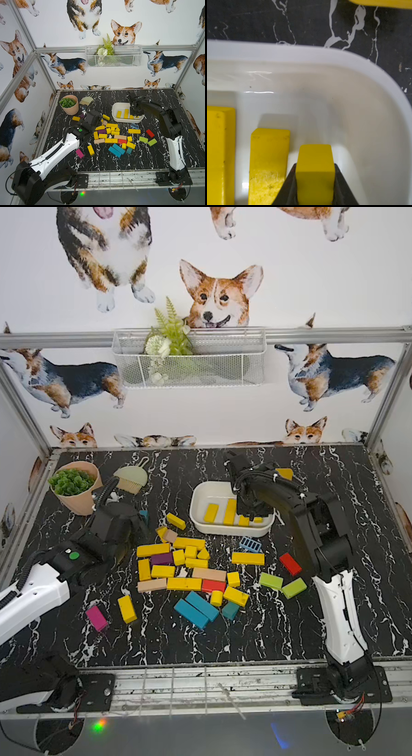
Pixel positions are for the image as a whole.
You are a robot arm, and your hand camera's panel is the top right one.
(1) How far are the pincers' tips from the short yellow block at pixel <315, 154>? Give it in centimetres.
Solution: 1.9
